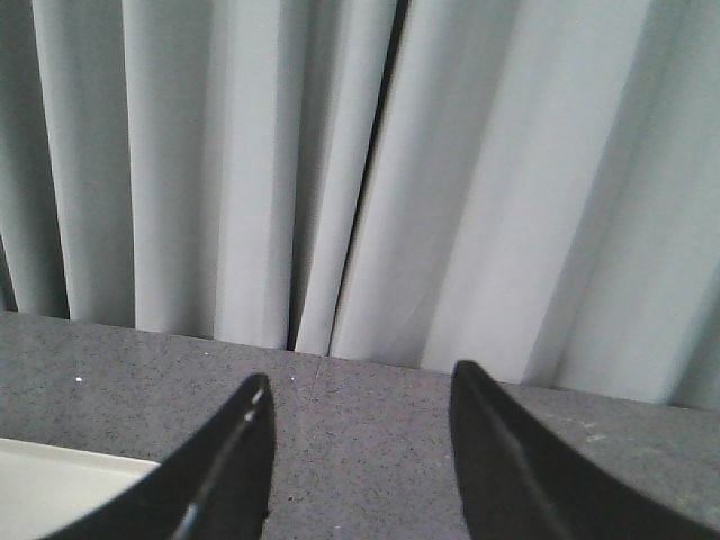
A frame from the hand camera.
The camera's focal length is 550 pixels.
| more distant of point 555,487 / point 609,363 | Point 609,363 |
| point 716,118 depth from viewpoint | 0.555 m |
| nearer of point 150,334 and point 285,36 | Point 285,36 |
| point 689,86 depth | 0.555 m |
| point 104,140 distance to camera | 0.613 m |
